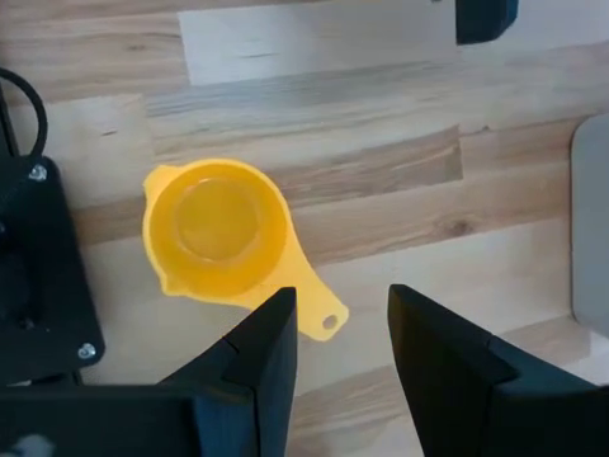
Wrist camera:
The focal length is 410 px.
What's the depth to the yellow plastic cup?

27.2 cm

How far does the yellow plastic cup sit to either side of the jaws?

6.0 cm to the left

